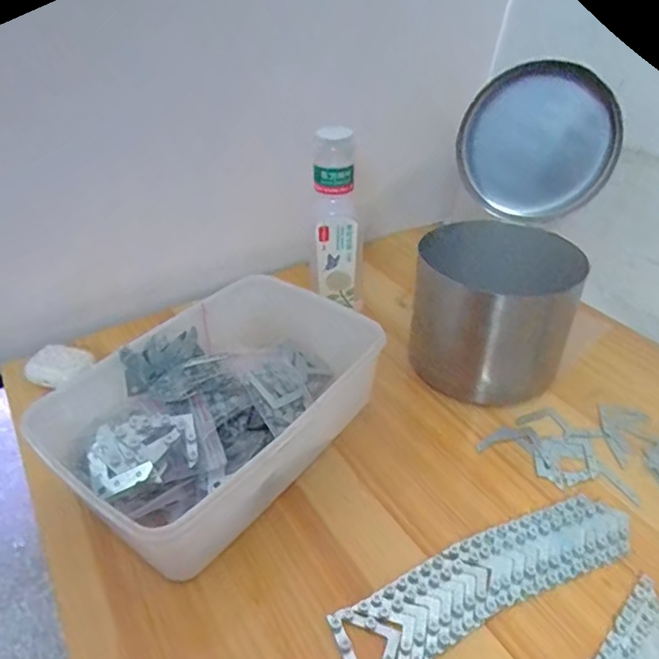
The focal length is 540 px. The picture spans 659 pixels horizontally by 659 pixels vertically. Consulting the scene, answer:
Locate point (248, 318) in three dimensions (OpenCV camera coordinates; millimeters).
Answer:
(-78, -10, 518)

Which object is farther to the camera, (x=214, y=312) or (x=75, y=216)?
(x=214, y=312)

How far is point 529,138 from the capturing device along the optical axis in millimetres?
539

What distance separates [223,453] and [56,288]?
25.6cm

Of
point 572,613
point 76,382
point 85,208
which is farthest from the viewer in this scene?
point 76,382

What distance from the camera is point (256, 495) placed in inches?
15.44

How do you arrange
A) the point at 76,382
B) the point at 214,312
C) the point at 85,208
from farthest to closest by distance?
1. the point at 214,312
2. the point at 76,382
3. the point at 85,208

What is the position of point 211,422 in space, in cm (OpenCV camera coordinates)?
(-9.3, 7.4, 42.6)

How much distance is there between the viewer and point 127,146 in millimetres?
341

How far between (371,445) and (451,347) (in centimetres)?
12.4

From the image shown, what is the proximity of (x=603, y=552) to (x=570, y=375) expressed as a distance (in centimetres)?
18.0

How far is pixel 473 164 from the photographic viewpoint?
1.783 feet

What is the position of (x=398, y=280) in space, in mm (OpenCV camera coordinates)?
(100, -72, 782)

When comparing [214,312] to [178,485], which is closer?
[178,485]

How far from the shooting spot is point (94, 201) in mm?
400

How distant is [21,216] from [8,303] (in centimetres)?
19.4

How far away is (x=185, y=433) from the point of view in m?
0.417

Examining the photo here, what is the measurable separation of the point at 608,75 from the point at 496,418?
38.4 centimetres

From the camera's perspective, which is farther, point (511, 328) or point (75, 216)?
point (511, 328)

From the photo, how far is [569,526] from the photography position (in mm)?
407

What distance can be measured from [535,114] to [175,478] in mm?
468

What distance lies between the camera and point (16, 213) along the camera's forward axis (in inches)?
14.28

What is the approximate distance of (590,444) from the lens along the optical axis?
0.468 metres
